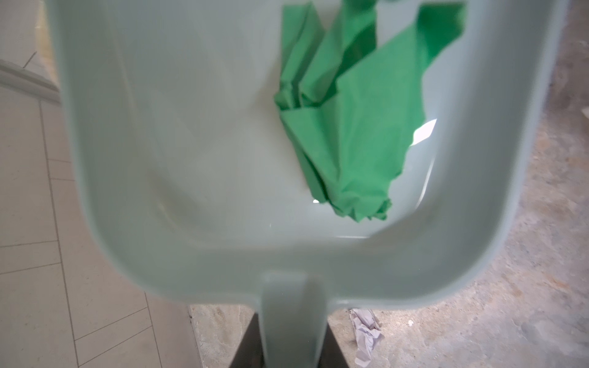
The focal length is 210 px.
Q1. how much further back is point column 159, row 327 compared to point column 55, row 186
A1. 5.9 cm

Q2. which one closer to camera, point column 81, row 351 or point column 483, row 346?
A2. point column 483, row 346

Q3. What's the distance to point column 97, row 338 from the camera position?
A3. 34.9 cm

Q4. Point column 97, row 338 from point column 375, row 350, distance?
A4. 46.6 cm

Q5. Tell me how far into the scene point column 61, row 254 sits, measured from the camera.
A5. 34.7 cm

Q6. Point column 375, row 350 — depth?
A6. 32.5 cm

